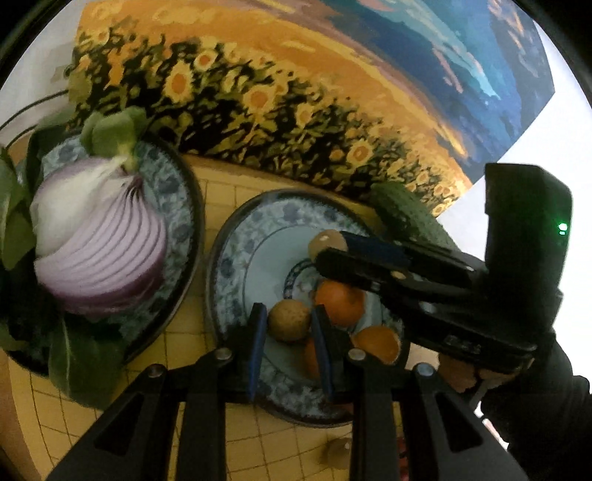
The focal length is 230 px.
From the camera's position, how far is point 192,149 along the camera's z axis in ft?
0.544

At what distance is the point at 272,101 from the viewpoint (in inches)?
5.69

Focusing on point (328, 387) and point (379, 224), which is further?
point (379, 224)

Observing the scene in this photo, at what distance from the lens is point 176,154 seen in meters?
0.135

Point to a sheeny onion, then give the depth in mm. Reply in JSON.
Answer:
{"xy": [100, 251], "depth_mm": 62}

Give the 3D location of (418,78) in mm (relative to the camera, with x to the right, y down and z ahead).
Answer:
(113, -148, 126)

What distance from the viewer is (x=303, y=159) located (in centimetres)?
19.8

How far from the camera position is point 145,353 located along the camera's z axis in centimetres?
9.5

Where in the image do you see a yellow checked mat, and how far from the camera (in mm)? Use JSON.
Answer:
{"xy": [237, 440], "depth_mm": 94}

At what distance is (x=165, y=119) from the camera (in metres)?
0.136

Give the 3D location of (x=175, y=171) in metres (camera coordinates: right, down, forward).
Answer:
(-0.076, -0.055, 0.135)

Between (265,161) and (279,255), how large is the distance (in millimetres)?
92

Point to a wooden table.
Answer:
(15,418)

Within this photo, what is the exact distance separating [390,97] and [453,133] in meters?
0.101

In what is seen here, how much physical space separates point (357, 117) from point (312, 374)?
0.201 meters

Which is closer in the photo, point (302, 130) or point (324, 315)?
point (324, 315)

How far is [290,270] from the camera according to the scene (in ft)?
0.516

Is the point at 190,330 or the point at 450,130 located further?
the point at 450,130

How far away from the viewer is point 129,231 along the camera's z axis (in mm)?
73

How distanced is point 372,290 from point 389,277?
0.012m
